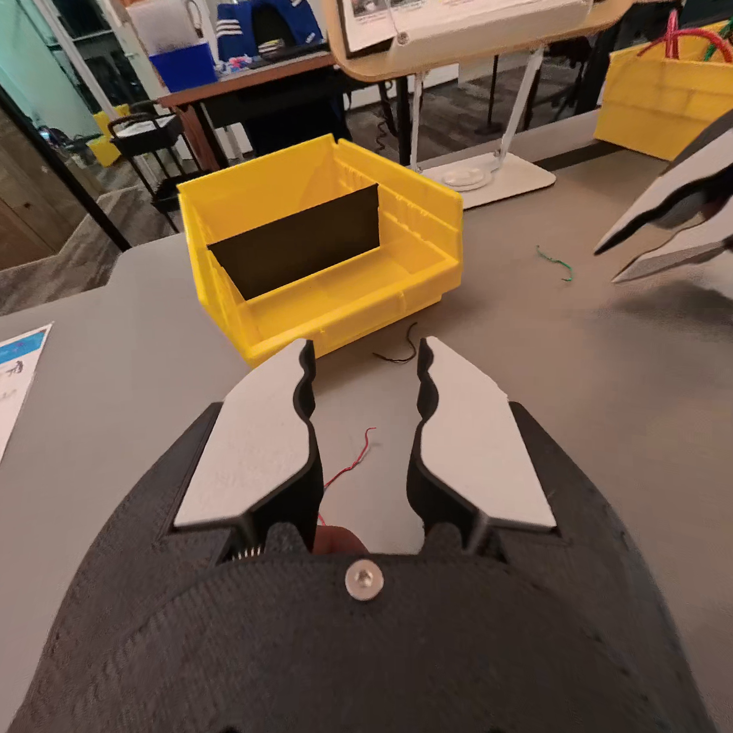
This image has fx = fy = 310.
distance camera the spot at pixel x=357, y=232 371 millimetres.
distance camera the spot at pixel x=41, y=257 2388 millimetres.
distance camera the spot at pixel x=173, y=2 1001 millimetres.
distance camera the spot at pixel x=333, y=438 241 millimetres.
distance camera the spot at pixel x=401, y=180 305 millimetres.
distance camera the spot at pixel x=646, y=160 442 millimetres.
